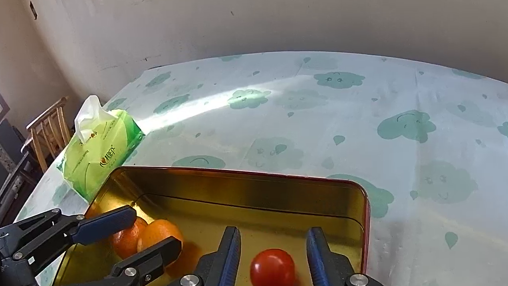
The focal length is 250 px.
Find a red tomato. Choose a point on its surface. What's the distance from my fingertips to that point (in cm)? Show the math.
Where the fingertips would meet: at (275, 239), depth ≈ 12.9 cm
Red tomato: at (273, 277), depth ≈ 13.2 cm
Forward = object depth - fingertip depth = 13.2 - 12.9 = 0.3 cm
Right of the fingertips ≈ -0.1 cm
Down from the fingertips ≈ 2.4 cm
Distance = sqrt(forward^2 + right^2 + down^2) = sqrt(0.3^2 + (-0.1)^2 + 2.4^2) = 2.4 cm
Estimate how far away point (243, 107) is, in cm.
31.1
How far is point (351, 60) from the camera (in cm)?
32.8
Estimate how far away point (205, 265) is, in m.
0.090
